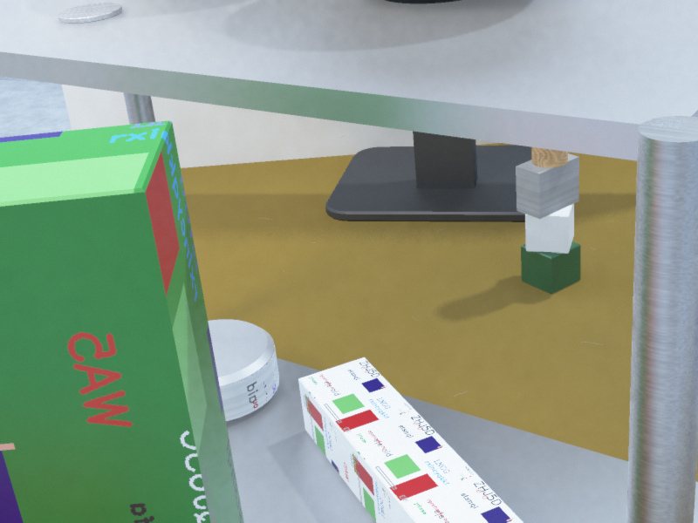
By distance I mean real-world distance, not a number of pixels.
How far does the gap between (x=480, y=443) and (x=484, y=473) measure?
0.03 meters

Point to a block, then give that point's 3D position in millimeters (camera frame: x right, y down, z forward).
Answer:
[551,268], at (154, 6, 796)

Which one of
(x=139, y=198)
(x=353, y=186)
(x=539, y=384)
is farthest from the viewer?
(x=353, y=186)

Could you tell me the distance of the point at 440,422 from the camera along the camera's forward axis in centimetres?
65.6

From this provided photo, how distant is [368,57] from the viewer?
1.045 ft

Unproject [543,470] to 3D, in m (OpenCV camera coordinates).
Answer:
(0.112, 0.121, 0.604)

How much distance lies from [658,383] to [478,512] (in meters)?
0.27

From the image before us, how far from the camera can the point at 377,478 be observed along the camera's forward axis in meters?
0.55

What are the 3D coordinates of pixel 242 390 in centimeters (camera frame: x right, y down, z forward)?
(-6.8, 8.3, 66.8)

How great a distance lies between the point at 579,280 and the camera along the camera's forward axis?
0.82m

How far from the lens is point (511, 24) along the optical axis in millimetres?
336

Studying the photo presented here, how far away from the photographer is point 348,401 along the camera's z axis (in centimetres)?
61.6

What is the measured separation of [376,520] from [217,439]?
0.905ft

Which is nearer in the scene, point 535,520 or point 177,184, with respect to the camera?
point 177,184

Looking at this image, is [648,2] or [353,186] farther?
[353,186]

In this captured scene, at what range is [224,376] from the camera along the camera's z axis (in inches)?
26.11

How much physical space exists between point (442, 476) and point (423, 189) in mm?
481

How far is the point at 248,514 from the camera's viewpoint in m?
0.59
